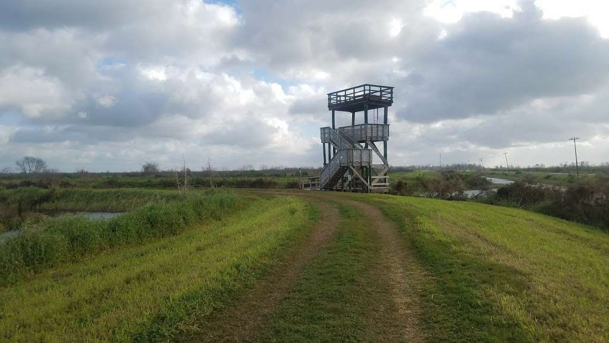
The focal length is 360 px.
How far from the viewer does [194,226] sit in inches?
576

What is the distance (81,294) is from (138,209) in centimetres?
780

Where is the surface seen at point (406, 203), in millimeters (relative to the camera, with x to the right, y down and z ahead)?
(5062, 1579, 18109)

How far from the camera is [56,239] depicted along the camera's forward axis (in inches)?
390

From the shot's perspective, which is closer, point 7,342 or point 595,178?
point 7,342

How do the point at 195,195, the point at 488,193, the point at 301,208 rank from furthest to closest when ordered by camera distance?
the point at 488,193 > the point at 195,195 > the point at 301,208

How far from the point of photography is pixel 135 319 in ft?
17.7

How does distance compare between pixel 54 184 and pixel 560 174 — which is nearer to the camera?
pixel 54 184

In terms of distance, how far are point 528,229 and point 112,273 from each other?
14.7m

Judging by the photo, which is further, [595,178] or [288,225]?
[595,178]

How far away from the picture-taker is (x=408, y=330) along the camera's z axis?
5.12 m

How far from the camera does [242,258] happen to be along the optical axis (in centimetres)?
847

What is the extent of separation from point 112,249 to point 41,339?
677 cm

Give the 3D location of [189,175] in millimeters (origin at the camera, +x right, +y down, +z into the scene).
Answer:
(-16439, 637, 52125)

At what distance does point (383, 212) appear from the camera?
15.2m

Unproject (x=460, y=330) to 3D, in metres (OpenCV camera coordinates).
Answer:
(2.19, 2.23, 5.12)

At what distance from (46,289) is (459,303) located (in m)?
7.98

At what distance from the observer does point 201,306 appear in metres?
5.90

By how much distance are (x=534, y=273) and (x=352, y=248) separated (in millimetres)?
3997

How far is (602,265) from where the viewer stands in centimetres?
991

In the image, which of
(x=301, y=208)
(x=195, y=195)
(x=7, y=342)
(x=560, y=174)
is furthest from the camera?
(x=560, y=174)

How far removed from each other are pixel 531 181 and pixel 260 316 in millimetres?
32058

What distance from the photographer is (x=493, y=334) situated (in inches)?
194
